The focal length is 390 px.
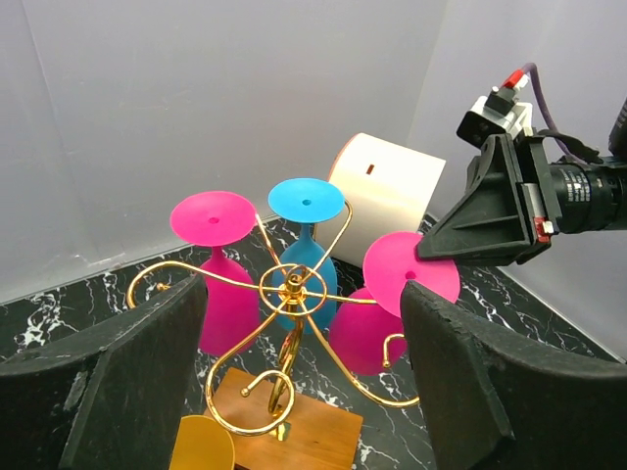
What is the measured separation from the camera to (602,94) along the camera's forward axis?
0.620 m

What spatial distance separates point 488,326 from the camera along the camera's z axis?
95 millimetres

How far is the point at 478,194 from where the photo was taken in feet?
1.013

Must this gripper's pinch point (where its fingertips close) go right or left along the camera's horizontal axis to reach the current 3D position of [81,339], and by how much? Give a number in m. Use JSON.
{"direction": "left", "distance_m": 0.049}

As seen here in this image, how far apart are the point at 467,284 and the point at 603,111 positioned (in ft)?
1.250

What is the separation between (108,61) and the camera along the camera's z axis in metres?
0.567

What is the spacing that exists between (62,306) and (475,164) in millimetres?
686

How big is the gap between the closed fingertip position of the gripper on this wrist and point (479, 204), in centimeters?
21.7

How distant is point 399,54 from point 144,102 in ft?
1.819

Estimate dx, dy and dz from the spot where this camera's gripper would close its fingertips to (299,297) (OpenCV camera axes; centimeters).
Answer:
(-0.4, 3.0, 16.8)

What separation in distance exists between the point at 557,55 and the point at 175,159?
704mm

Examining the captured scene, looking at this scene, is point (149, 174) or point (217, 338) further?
point (149, 174)

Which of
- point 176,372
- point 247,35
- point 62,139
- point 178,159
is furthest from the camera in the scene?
point 178,159

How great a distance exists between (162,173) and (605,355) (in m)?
0.878

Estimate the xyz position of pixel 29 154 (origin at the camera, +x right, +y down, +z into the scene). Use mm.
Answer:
(-422, -128, 578)

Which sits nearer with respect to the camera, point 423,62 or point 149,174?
point 149,174

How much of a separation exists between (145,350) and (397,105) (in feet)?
3.140

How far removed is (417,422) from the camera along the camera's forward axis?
564 millimetres

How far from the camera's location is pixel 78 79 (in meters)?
0.560

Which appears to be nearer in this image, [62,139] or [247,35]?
[62,139]

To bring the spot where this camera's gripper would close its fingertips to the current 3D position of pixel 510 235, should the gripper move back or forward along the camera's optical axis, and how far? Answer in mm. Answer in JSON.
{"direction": "forward", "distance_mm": 144}

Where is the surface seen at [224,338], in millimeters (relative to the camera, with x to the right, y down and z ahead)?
(-88, 108, 411)

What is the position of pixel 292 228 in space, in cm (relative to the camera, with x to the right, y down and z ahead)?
(-3.2, -2.1, 87.5)

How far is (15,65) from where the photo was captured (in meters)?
0.510

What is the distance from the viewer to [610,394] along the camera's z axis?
0.151 ft

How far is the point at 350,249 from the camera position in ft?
2.261

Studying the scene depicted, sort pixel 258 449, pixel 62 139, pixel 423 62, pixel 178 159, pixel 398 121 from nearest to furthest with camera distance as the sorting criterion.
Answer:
pixel 258 449, pixel 62 139, pixel 178 159, pixel 423 62, pixel 398 121
